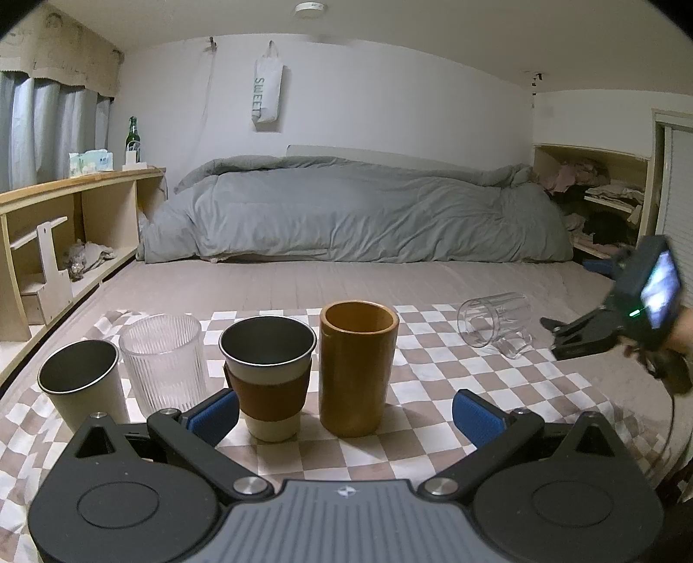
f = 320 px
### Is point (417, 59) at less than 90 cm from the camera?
Nope

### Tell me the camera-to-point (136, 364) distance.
Around 20.0 cm

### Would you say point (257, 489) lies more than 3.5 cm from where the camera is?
Yep

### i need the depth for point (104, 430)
Around 7.3 cm

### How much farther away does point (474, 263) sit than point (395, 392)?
Around 81.6 cm

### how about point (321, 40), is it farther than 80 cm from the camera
Yep

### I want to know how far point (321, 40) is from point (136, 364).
Around 154.1 cm

